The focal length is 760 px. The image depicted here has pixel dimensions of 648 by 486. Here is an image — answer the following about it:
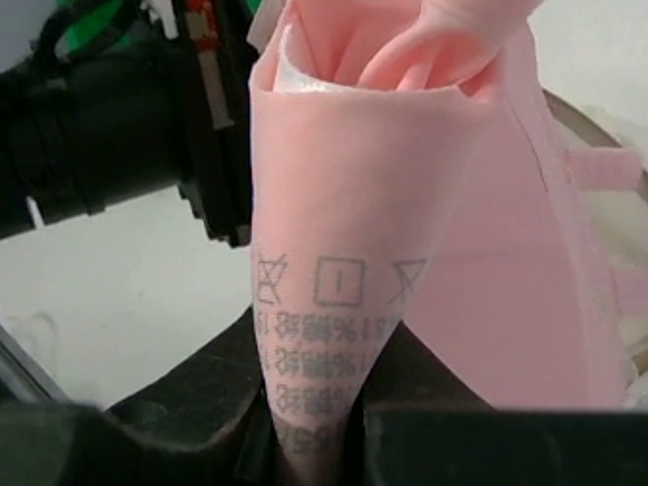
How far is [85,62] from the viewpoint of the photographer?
0.265 m

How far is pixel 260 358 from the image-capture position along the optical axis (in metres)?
0.091

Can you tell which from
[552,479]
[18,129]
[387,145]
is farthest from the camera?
[18,129]

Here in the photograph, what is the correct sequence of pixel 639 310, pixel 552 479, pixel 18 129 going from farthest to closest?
pixel 639 310, pixel 18 129, pixel 552 479

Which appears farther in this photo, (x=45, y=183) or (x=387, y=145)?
(x=45, y=183)

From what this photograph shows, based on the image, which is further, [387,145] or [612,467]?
[387,145]

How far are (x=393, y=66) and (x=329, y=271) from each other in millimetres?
25

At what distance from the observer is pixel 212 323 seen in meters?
0.529

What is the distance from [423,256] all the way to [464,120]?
1.6 cm

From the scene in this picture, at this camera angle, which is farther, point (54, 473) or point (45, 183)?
point (45, 183)

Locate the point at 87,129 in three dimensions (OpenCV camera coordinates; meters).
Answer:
(-0.080, -0.039, 0.259)

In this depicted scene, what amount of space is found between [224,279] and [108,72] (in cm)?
29.2

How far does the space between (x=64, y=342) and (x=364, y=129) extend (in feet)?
1.859

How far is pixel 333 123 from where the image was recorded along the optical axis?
0.078 m

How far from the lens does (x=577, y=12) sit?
483mm

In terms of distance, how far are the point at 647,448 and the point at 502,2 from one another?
62mm

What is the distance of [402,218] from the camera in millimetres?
80

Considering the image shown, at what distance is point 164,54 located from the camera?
0.836 feet

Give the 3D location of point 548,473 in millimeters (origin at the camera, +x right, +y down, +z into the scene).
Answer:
(10, 10, 33)

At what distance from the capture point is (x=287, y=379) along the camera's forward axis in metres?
0.083

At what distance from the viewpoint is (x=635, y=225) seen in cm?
40.2

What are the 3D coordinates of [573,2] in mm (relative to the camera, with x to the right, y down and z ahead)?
(168, -161, 489)

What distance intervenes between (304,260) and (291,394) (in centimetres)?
1.5
